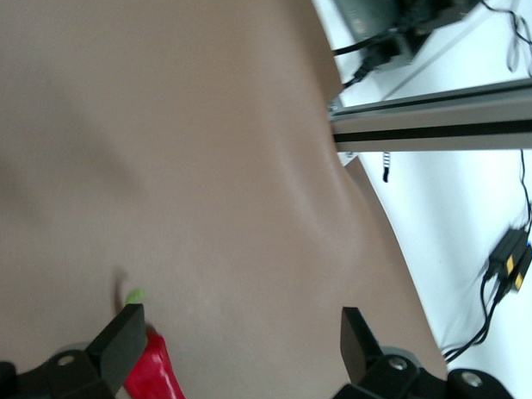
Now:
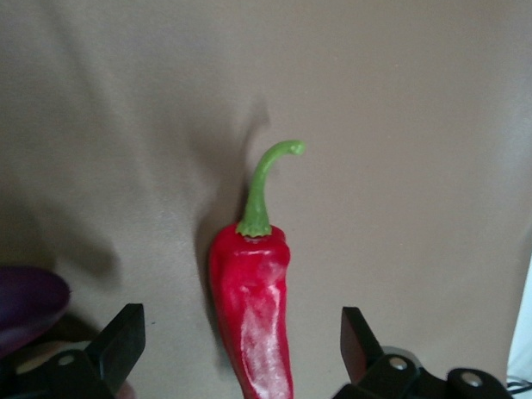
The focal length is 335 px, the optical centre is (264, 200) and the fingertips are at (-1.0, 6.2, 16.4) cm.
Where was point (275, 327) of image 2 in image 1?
[174, 396]
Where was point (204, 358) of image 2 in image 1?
out of view
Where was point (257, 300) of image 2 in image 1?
[153, 386]
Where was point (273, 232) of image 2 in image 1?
[149, 339]
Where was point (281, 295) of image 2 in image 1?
[169, 375]
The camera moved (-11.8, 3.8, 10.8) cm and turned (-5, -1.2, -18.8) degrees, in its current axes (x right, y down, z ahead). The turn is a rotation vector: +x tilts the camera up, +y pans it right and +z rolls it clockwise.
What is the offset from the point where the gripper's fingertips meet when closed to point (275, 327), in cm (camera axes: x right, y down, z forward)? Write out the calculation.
In image 1: (174, 396)
Lens distortion: small
Corrected for the turn = (174, 396) rotated by (5, 1.2, 18.8) degrees = (134, 322)
Parallax in x = 134 - 275 = -141 px
Pixels from centre = 134 - 264 = -130 px
Depth = (focal length · move right - pixels from centre · move ahead) / parallax = (335 · (-11.8) - (-130) · 10.8) / (-141) = (-3953 - (-1404)) / (-141) = -2549 / (-141) = 18.1 cm
Right of the camera = (x - centre x) · depth / focal length = (275 - 264) · 18.1 / 335 = 0.6 cm
Down from the camera = (y - centre y) · depth / focal length = (327 - 200) · 18.1 / 335 = 6.9 cm
From the fingertips = (right, down, depth) - fingertips = (0.6, 6.9, 18.1) - (-1.0, 6.2, 16.4) = (1.6, 0.7, 1.7) cm
Would closing now pinch that exact spot? no
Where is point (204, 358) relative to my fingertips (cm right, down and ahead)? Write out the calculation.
In image 1: out of view, so can't triangulate
Depth by eye ≈ 20.4 cm
Right of the camera = (x - centre x) · depth / focal length = (204 - 264) · 20.4 / 335 = -3.7 cm
Down from the camera = (y - centre y) · depth / focal length = (358 - 200) · 20.4 / 335 = 9.6 cm
From the fingertips = (right, down, depth) - fingertips = (-3.7, 9.6, 20.4) - (-1.0, 6.2, 16.4) = (-2.7, 3.4, 4.0) cm
Would closing now pinch that exact spot? no
